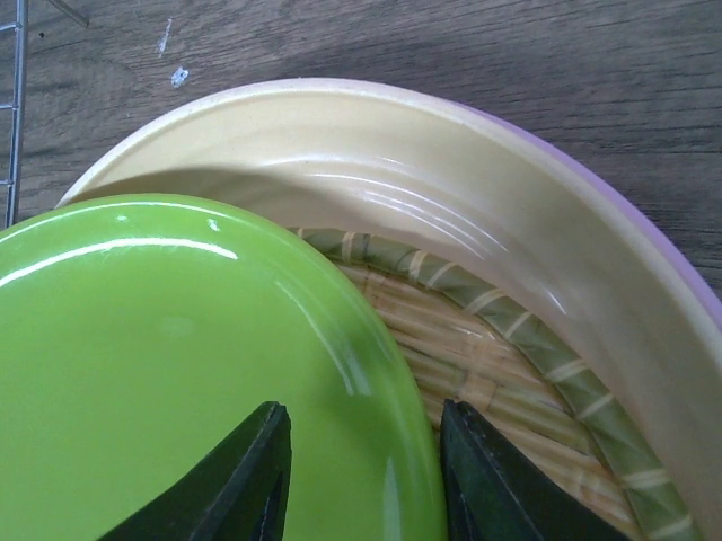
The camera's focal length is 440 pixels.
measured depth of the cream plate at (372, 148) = 10.1 centimeters
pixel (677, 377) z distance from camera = 7.5 centimeters
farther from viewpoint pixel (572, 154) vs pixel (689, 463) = pixel (572, 154)
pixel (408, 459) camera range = 8.9 centimeters
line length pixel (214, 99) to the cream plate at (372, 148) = 4.1 centimeters
